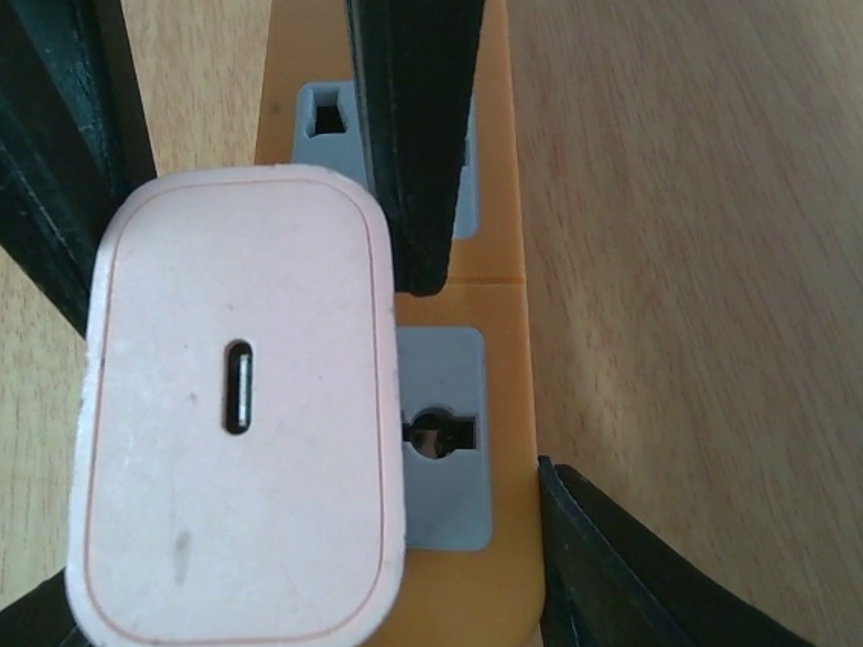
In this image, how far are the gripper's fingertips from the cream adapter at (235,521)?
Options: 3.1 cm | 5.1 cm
5.1 cm
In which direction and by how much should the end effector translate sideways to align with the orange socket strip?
1.3 cm right.
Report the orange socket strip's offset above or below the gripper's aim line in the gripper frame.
0.1 cm down.
